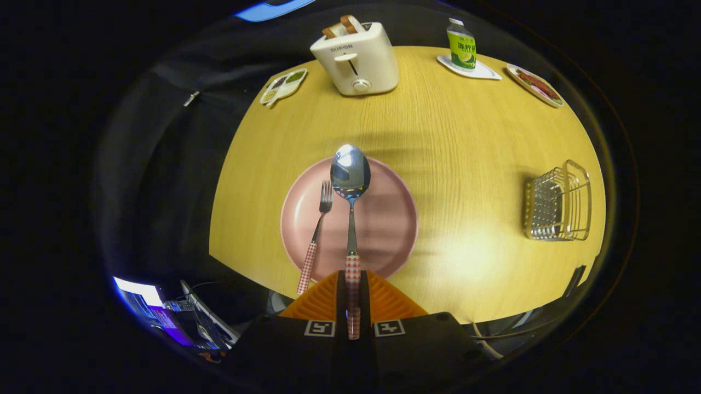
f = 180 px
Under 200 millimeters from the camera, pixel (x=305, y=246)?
no
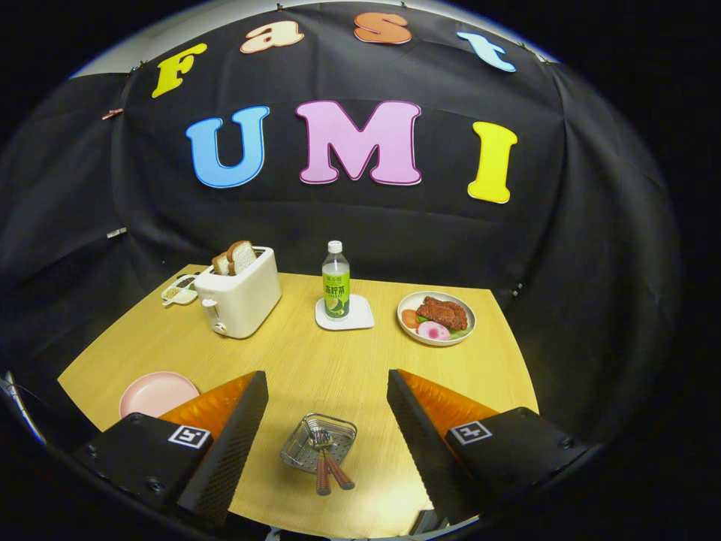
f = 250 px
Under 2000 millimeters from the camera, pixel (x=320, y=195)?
yes
